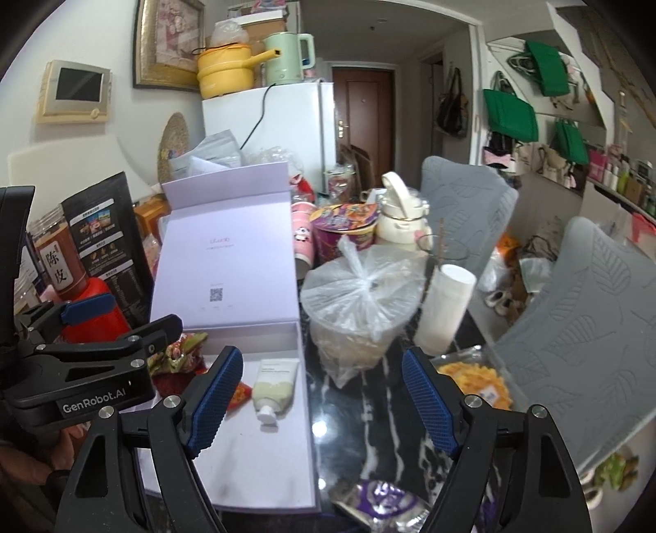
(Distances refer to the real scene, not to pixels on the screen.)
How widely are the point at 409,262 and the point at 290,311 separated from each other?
6.43 inches

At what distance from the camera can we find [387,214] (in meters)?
0.439

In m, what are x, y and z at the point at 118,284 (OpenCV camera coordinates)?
(-0.328, 0.007, 0.308)

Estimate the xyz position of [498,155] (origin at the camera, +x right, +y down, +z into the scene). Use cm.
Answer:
(122.1, -86.7, 127.9)

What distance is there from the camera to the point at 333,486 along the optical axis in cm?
19.4

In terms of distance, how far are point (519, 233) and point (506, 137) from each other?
2.675ft

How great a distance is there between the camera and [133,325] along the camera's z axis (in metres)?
0.339

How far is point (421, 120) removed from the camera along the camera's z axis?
97.71 inches

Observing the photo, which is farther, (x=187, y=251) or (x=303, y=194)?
(x=303, y=194)

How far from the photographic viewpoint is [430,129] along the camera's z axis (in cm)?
240.4

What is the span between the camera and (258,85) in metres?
0.790

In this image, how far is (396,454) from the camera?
0.716ft

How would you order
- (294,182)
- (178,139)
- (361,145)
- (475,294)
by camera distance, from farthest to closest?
(361,145) → (475,294) → (294,182) → (178,139)

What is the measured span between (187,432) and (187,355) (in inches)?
8.44

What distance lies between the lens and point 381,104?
3.026 metres

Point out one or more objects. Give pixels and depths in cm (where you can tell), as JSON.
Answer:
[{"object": "yellow snack bag", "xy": [475, 381], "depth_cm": 22.0}, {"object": "purple wrapper", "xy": [381, 498]}]

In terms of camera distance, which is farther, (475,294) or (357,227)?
(475,294)

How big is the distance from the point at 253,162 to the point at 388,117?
3.480 meters
